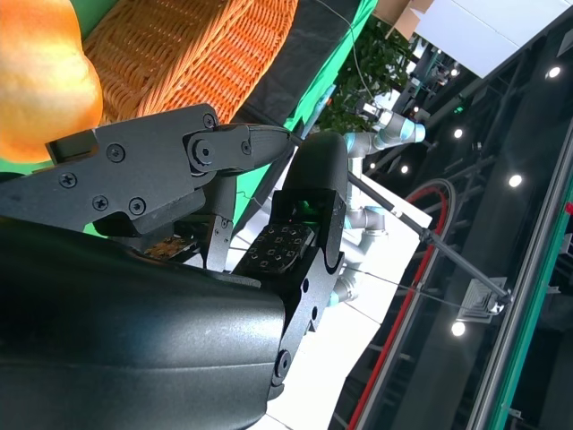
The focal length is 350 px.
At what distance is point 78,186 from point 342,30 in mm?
1133

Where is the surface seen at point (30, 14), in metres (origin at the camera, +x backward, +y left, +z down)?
(-0.117, 0.089, -0.068)

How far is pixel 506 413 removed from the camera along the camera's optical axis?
2.29 meters

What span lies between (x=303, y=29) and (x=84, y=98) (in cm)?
101.5

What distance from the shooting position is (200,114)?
120mm

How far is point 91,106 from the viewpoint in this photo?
15.0 centimetres

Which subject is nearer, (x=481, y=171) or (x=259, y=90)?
(x=259, y=90)

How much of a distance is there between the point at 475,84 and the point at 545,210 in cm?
301.2

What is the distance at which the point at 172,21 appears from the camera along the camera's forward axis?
257 mm

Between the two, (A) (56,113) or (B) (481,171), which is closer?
(A) (56,113)

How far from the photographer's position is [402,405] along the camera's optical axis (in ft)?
11.32

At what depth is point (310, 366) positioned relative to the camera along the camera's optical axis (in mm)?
2002

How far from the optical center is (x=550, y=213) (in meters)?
2.71

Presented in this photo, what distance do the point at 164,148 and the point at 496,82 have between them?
226.12 inches

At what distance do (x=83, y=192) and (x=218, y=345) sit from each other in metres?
0.05

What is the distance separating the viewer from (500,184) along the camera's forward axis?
3735mm

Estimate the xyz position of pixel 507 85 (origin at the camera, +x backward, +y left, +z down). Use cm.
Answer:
(-449.5, -282.9, -168.2)

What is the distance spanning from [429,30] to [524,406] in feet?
9.04

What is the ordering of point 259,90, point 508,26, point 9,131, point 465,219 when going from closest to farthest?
1. point 9,131
2. point 259,90
3. point 508,26
4. point 465,219

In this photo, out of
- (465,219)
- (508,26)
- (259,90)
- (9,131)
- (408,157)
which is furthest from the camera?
(408,157)

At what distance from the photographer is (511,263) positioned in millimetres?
3064

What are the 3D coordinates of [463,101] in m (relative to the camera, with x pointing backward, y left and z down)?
(-5.355, -2.678, -1.747)
